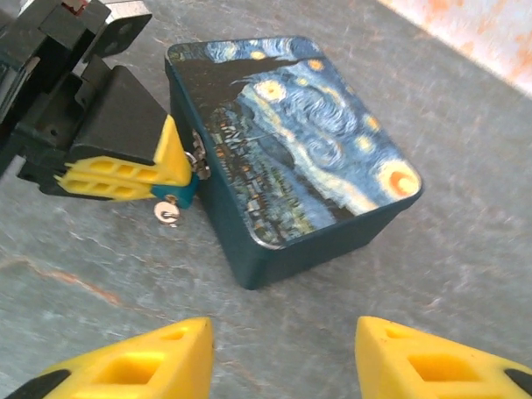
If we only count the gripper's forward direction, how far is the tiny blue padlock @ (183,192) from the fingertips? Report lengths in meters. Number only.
0.121
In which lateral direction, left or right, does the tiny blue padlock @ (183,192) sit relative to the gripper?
left
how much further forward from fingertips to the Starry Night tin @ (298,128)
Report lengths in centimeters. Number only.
16.6
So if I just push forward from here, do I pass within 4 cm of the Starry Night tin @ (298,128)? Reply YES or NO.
YES
